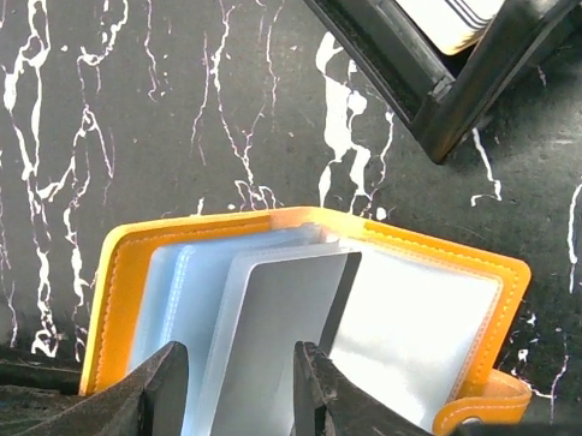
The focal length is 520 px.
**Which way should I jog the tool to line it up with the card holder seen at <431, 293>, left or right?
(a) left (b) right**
(b) right

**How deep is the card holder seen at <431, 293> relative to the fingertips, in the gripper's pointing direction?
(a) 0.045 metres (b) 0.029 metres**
(b) 0.029 metres

